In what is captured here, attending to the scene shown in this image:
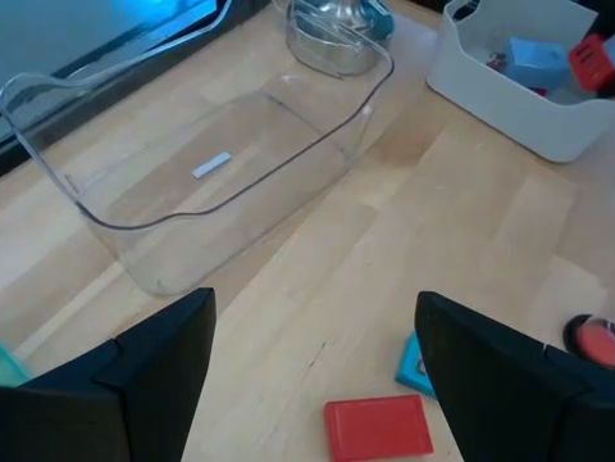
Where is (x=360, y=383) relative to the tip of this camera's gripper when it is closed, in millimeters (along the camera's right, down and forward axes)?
(35, 85, 178)

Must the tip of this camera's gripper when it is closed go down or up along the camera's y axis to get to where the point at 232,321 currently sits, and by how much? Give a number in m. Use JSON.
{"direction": "down", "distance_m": 0.046}

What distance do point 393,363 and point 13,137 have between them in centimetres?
38.3

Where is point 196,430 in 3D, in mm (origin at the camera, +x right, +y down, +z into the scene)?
(-71, 127, 258)

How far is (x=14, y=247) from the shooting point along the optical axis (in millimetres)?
313

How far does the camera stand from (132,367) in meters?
0.062

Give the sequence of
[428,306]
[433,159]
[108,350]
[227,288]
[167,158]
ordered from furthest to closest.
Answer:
[433,159]
[167,158]
[227,288]
[428,306]
[108,350]

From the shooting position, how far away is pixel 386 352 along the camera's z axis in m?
0.303

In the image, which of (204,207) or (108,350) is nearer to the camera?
(108,350)

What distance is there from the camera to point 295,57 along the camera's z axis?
19.51 inches

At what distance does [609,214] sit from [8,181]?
0.552 metres

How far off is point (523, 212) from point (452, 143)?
98mm

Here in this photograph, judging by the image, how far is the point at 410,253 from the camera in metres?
0.355

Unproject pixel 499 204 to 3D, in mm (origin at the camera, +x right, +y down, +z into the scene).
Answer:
(177, -24, 398)

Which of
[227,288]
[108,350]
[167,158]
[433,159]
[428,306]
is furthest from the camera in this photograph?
[433,159]

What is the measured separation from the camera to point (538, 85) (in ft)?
1.458

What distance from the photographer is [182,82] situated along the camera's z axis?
17.70 inches

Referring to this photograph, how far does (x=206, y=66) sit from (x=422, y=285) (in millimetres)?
339

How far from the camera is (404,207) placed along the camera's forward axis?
1.256 feet

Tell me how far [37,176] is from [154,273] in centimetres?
15.5

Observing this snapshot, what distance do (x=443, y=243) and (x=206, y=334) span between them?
303 mm

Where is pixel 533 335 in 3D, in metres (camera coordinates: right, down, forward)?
(0.170, 0.079, 0.325)

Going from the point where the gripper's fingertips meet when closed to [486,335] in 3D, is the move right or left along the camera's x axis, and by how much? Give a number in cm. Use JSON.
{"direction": "right", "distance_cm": 3.2}

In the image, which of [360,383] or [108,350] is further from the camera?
[360,383]

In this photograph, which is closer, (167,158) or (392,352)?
(392,352)

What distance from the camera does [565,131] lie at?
40.7cm

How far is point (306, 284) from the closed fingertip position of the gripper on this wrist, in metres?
0.218
